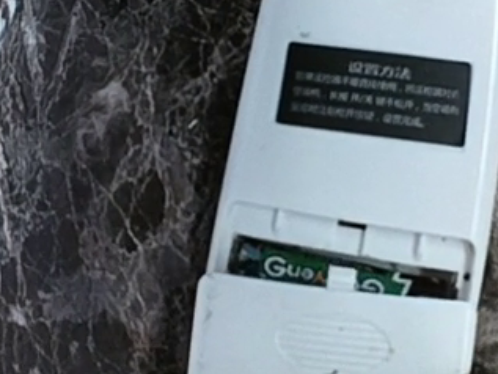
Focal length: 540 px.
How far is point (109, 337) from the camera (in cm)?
11.7
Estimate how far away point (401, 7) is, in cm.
10.7
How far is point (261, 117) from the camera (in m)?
0.11
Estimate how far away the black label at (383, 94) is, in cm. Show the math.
Real size: about 3.6 cm
Endpoints: (283, 82), (466, 105)
Apparent size = sqrt((466 - 283)^2 + (105 - 82)^2) = 184 px
Distance from the camera = focal length * real size / apparent size = 540 * 3.6 / 184 = 10.6 cm
